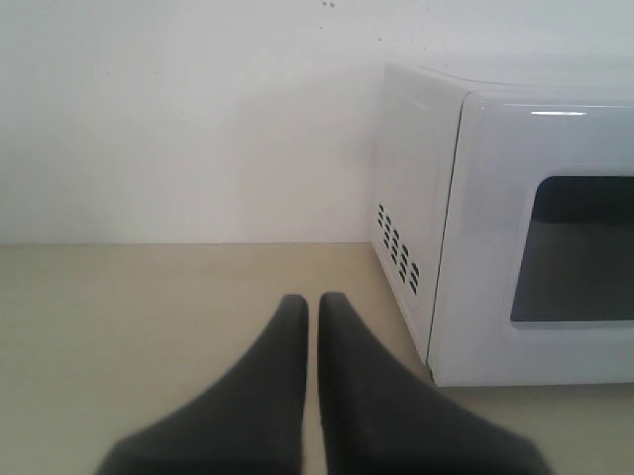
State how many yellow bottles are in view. None
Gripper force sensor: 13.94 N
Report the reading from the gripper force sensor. 13.94 N
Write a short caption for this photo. White microwave-like appliance on a pale surface
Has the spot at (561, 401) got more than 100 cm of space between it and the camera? no
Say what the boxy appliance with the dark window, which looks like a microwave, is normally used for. It is normally used for heating food.
